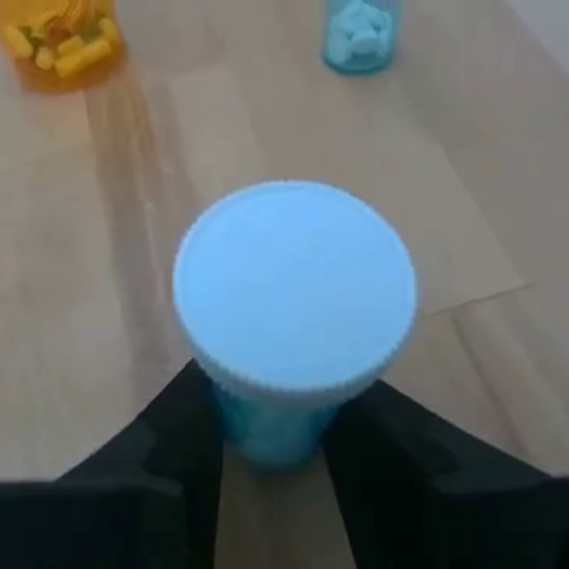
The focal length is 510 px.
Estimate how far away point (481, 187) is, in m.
0.131
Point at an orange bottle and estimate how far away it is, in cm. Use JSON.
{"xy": [59, 33], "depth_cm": 15.2}
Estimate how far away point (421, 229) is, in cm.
12.7
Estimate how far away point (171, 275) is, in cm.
12.8
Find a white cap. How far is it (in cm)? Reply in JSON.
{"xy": [294, 275], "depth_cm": 5.5}
